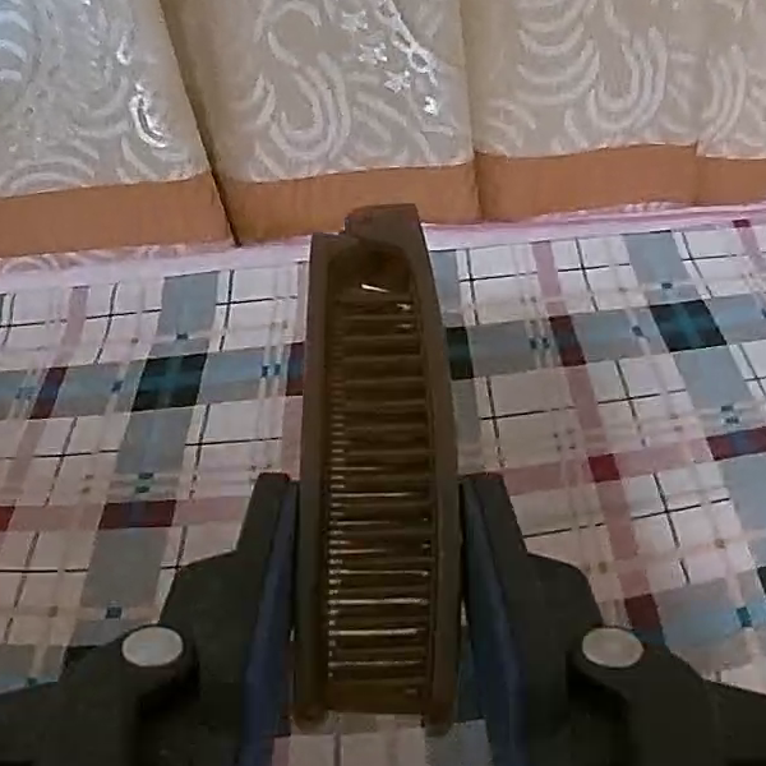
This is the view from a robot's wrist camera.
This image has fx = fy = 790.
To grasp the brown comb, the gripper must open about twenty-four millimetres.
The distance between the lens and the brown comb is one hundred fourteen millimetres.
